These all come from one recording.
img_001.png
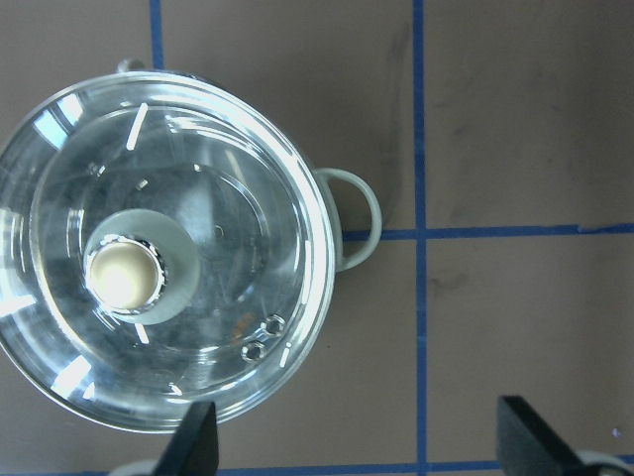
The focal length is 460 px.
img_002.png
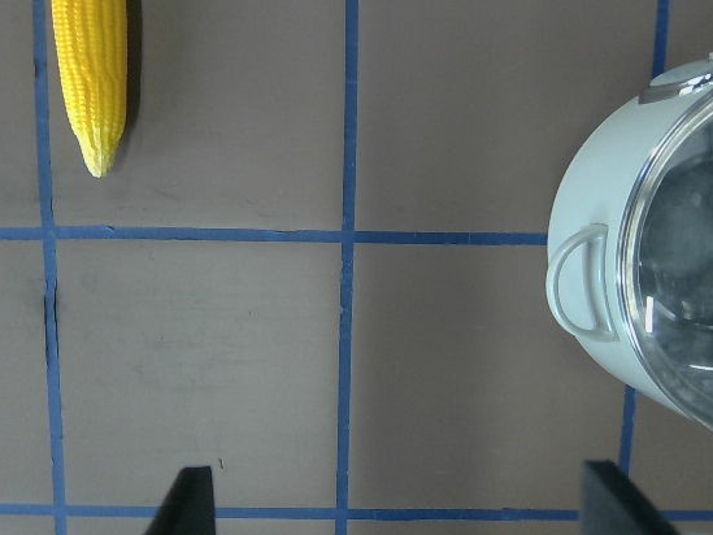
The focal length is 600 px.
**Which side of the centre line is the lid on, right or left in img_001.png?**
left

